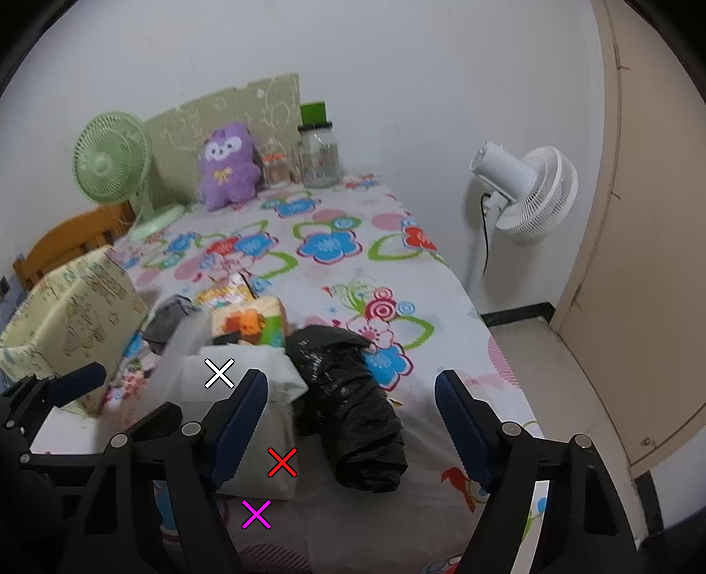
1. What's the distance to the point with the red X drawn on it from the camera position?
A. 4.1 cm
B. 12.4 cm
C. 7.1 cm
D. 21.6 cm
B. 12.4 cm
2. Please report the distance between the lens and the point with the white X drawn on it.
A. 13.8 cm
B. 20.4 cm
A. 13.8 cm
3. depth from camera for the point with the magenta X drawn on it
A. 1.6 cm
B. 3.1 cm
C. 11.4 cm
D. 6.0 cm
C. 11.4 cm
